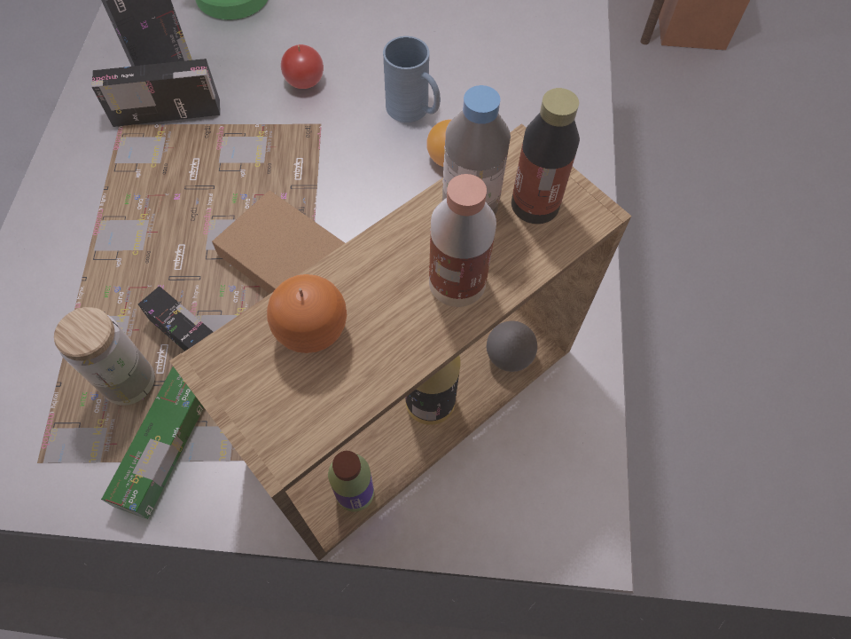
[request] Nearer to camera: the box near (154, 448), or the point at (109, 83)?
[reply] The box near (154, 448) is nearer the lens.
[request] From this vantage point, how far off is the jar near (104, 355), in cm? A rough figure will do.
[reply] Depth: 81 cm.
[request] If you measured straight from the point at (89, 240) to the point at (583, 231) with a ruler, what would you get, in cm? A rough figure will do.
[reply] ~75 cm
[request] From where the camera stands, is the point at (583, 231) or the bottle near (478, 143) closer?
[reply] The bottle near (478, 143), I think.
